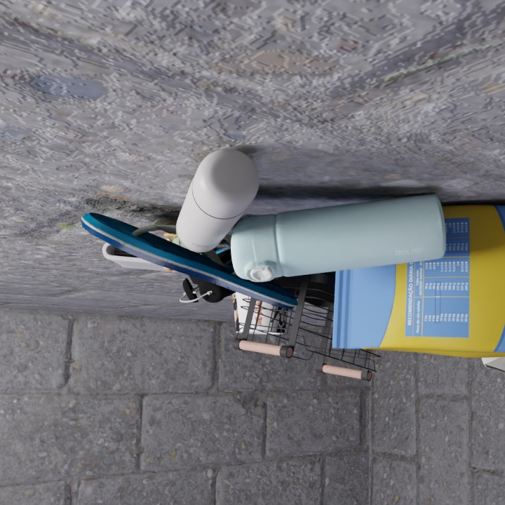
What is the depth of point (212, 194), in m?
0.574
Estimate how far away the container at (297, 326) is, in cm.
105.2
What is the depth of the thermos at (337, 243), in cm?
63.9
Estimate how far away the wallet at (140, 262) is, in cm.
98.7
